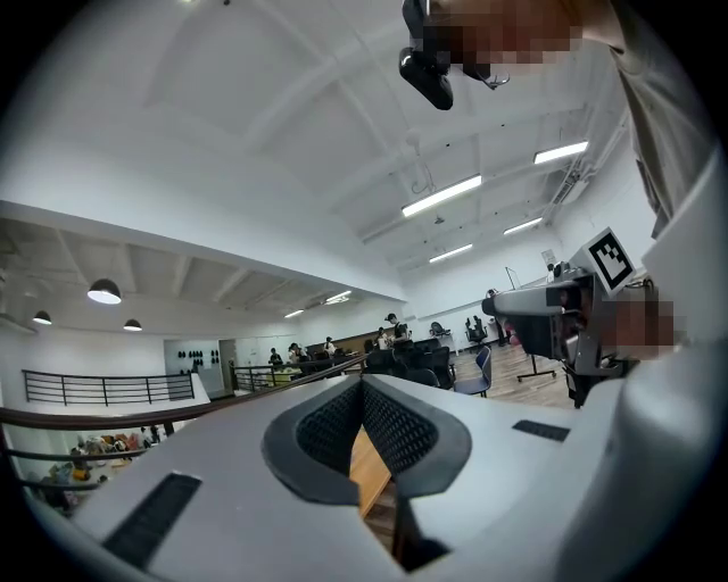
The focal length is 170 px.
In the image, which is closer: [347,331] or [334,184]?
[334,184]

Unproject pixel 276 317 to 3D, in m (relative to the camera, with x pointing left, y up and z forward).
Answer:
(3.078, -0.949, 5.767)

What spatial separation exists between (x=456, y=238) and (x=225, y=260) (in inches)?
208.66

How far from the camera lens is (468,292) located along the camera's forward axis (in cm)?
500.4

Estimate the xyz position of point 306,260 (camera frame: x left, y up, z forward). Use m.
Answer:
(0.692, 0.380, 2.047)

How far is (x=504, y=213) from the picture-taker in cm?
370.1

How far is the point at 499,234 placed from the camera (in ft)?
14.508

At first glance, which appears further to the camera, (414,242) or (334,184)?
(414,242)

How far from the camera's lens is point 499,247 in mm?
4620

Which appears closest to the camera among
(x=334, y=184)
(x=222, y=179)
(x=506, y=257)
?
(x=222, y=179)

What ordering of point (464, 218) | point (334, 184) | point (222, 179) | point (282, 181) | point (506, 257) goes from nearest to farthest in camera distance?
point (222, 179) → point (282, 181) → point (334, 184) → point (464, 218) → point (506, 257)

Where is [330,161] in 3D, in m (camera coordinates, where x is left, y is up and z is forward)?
(0.470, 1.905, 2.145)

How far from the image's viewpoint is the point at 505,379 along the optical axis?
2.193 metres

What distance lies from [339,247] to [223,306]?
17.855 ft

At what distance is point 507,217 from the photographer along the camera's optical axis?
3.864 m

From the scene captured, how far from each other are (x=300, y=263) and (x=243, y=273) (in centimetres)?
311.9

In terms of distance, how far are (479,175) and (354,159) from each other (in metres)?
1.774

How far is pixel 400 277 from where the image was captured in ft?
19.166

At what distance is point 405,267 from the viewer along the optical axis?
223.00 inches

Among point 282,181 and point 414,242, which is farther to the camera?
point 414,242

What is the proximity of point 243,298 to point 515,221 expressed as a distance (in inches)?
361.47

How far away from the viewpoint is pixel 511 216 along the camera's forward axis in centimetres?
382.7

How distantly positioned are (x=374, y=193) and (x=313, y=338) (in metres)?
5.061
